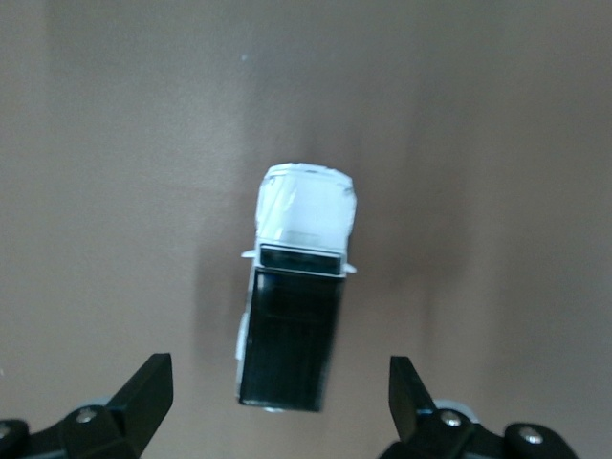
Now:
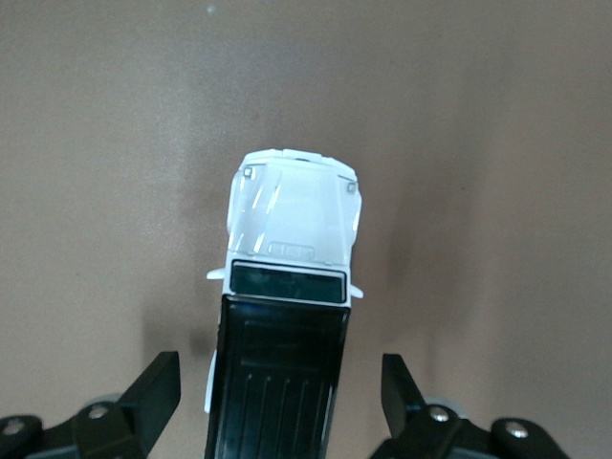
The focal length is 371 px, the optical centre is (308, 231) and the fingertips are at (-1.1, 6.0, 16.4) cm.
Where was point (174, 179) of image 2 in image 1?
[215, 184]
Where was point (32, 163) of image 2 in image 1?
[109, 171]
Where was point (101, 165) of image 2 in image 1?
[161, 173]
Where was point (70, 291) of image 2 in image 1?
[136, 267]
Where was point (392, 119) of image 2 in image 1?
[385, 140]
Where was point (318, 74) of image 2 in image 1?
[325, 104]
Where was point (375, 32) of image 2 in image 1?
[369, 73]
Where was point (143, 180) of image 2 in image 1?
[192, 185]
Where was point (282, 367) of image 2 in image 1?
[295, 319]
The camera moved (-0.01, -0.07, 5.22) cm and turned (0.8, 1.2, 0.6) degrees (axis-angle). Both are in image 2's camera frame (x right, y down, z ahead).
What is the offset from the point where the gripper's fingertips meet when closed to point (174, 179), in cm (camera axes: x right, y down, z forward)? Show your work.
Same point in image 1: (215, 184)
Lens distortion: small
Corrected for the turn = (215, 184) rotated by (-0.8, -1.2, -0.6) degrees = (206, 190)
Shift in x = 206 - 174 = 32 px
Pixels from centre = 206 - 308 = -102 px
Depth = (focal length * move right - pixels from centre * move ahead) / shift = (371 * (-0.01) - (-102) * 5.22) / 32 = (-3.71 - (-532.44)) / 32 = 528.73 / 32 = 16.5 cm
Right of the camera = (x - centre x) * depth / focal length = (174 - 308) * 16.5 / 371 = -6.0 cm
Down from the camera = (y - centre y) * depth / focal length = (179 - 231) * 16.5 / 371 = -2.3 cm
From the fingertips = (right, down, depth) - fingertips = (-6.0, -2.3, 16.5) - (-1.1, 6.0, 16.4) = (-4.9, -8.3, 0.1) cm
Between the fingers? no
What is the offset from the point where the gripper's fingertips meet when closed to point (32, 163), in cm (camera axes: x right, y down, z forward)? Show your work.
Same point in image 1: (109, 171)
Lens distortion: small
Corrected for the turn = (109, 171) rotated by (-0.8, -1.2, -0.6) degrees = (99, 178)
Shift in x = 99 - 32 = 67 px
Pixels from centre = 99 - 308 = -209 px
Depth = (focal length * move right - pixels from centre * move ahead) / shift = (371 * (-0.01) - (-209) * 5.22) / 67 = (-3.71 - (-1090.98)) / 67 = 1087.27 / 67 = 16.2 cm
Right of the camera: about -12.2 cm
Down from the camera: about -3.0 cm
From the fingertips = (right, down, depth) - fingertips = (-12.2, -3.0, 16.2) - (-1.1, 6.0, 16.4) = (-11.1, -9.0, -0.2) cm
Between the fingers? no
